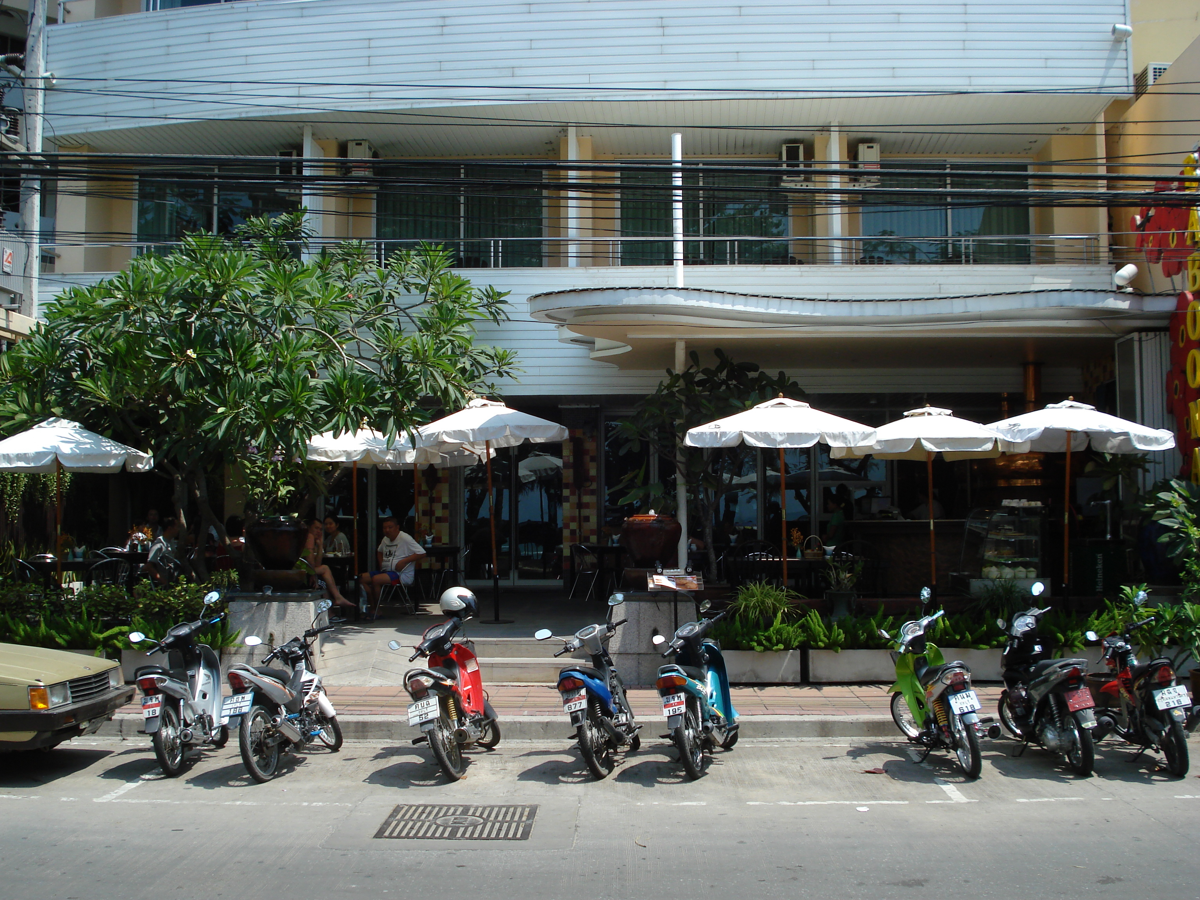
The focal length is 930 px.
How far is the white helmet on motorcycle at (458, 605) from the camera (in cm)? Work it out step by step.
Edges: (439, 603), (477, 603)
Real span ≈ 31.0 cm
Span in the image = 477 − 439 = 38 px
Distance from the camera = focal length × real span ÷ span in the image = 930 × 31.0 ÷ 38 = 758.7 cm
